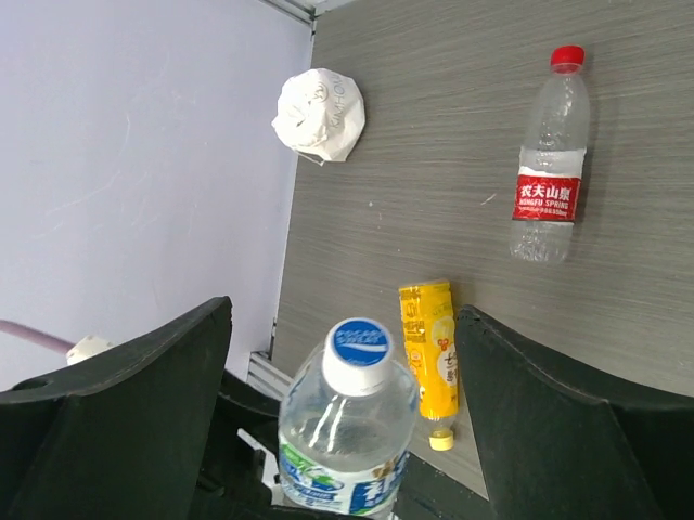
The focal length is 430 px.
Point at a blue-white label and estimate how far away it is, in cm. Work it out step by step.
Pixel: (360, 340)
Endpoints: (333, 342), (388, 342)
Span in pixels = 388 - 333 = 55 px
Physical span ~ 2.4 cm
Distance from the camera = focal length * physical span / span in pixels = 430 * 2.4 / 55 = 18.8 cm
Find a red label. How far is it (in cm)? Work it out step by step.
Pixel: (543, 197)
Endpoints: (545, 220), (547, 176)
Span in pixels = sqrt((547 - 545)**2 + (220 - 176)**2) = 44 px
Physical span ~ 4.4 cm
Distance from the camera = focal length * physical span / span in pixels = 430 * 4.4 / 44 = 43.0 cm
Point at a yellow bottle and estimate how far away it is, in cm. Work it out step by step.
Pixel: (425, 302)
Endpoints: (424, 283), (443, 450)
Span in pixels = sqrt((443 - 424)**2 + (450 - 283)**2) = 168 px
Physical span ~ 21.6 cm
Distance from the camera = focal length * physical span / span in pixels = 430 * 21.6 / 168 = 55.3 cm
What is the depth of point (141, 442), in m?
0.086
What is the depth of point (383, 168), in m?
0.678
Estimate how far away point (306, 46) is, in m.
0.888
